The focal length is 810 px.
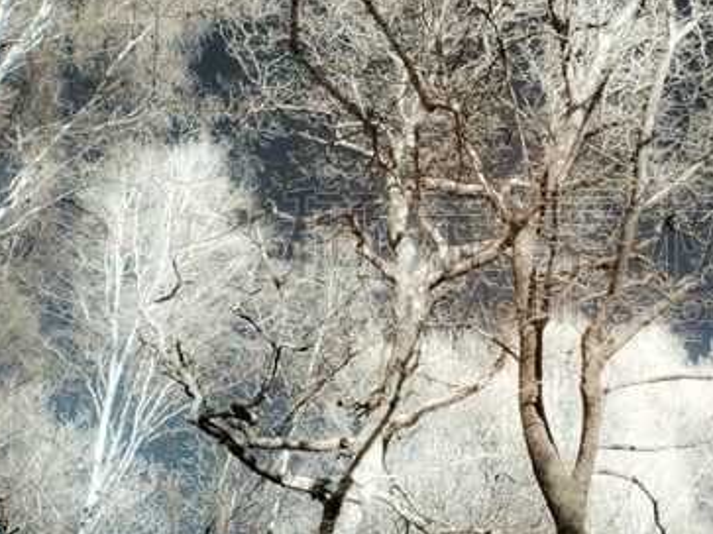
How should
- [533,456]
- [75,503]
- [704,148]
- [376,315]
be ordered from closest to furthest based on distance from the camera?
[533,456], [704,148], [376,315], [75,503]

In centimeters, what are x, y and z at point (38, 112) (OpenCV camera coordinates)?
(-294, -147, 841)

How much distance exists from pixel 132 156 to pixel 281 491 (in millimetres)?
4802

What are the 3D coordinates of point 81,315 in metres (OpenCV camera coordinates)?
(-3.35, 0.60, 11.05)

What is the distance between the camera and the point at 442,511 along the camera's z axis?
552 centimetres

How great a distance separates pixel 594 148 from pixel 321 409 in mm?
5099

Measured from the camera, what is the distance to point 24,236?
11.6 metres

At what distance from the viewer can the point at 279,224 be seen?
512 centimetres

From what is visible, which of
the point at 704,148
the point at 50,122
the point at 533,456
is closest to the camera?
the point at 533,456

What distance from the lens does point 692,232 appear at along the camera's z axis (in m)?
3.51

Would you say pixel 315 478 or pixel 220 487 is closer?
pixel 315 478

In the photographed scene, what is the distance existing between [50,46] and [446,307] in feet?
17.5

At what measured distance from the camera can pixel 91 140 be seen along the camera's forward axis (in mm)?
7524

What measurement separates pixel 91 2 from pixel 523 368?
22.3 feet

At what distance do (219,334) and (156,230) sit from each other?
4.94 feet

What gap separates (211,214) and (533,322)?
25.8 feet

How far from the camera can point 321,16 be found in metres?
6.42

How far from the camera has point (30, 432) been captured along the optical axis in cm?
1253

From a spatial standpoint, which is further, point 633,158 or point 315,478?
point 315,478

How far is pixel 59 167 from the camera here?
718cm

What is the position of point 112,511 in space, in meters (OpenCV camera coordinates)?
(-2.96, 3.08, 10.99)

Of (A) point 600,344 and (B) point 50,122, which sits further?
(B) point 50,122

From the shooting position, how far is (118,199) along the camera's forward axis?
35.7 ft
